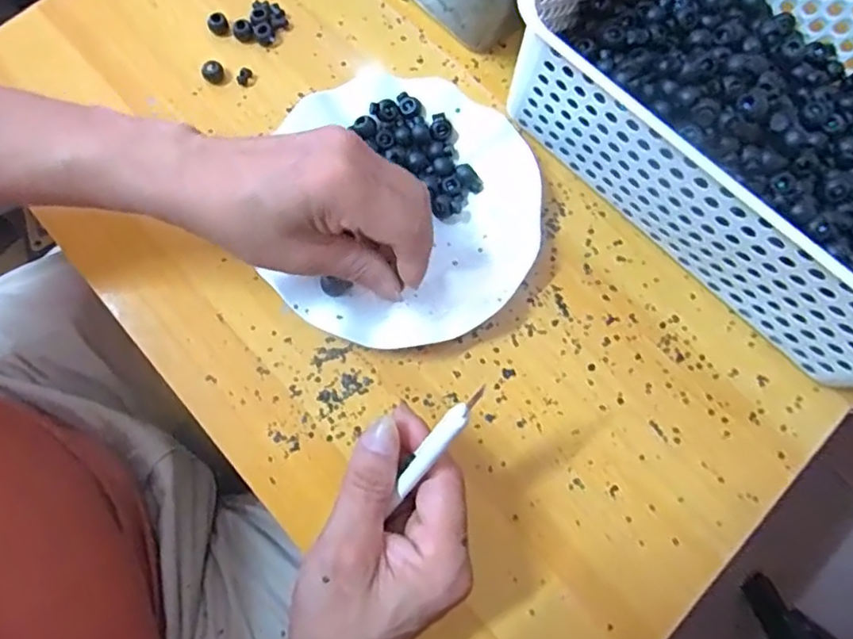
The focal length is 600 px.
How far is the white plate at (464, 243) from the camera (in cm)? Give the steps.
Edges: (382, 68), (382, 351)
Physical size: about 18.8 cm
Size in the image = 351 - 68 = 283 px
Depth = focal length * physical size / size in the image = 600 * 18.8 / 283 = 39.9 cm
